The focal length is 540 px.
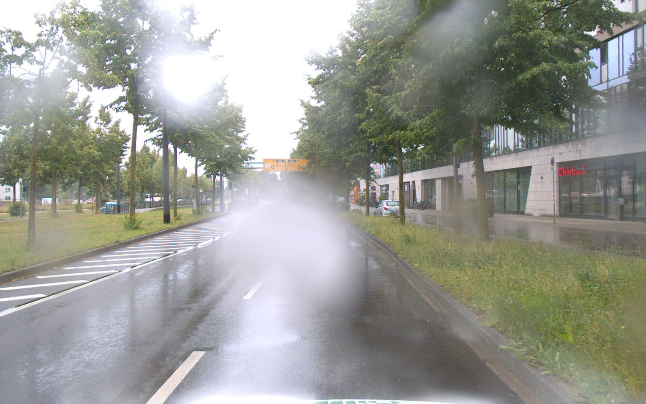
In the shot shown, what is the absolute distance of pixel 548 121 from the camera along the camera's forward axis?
12.2 meters

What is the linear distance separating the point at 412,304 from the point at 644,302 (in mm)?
3085

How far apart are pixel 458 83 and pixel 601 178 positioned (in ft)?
66.5

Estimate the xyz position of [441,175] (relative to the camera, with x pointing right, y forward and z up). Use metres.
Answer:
(13.20, 63.39, 2.53)

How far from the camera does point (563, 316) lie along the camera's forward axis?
5326mm

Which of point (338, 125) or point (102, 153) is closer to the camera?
point (338, 125)

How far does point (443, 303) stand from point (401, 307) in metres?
0.72

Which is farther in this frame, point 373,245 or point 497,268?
point 373,245

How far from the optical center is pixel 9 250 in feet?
50.1

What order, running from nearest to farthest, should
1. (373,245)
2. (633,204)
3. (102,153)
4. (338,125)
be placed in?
(373,245), (633,204), (338,125), (102,153)

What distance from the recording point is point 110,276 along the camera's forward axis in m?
11.1

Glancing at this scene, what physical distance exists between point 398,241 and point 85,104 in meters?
34.5

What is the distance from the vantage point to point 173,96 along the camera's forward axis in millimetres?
25838

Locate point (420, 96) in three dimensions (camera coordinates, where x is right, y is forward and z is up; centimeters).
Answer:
(268, 1579, 283)

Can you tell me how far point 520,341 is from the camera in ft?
17.3

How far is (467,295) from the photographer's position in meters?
7.83

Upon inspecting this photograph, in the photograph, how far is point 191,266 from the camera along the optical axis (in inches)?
1977

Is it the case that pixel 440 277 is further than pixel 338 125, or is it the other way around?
pixel 338 125

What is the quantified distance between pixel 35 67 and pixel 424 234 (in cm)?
1253

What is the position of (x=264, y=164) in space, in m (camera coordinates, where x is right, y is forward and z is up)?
(-9.19, 78.40, 4.76)

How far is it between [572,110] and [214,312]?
11.2 meters

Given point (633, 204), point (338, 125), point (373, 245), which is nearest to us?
point (373, 245)

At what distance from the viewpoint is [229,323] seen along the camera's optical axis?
275 inches
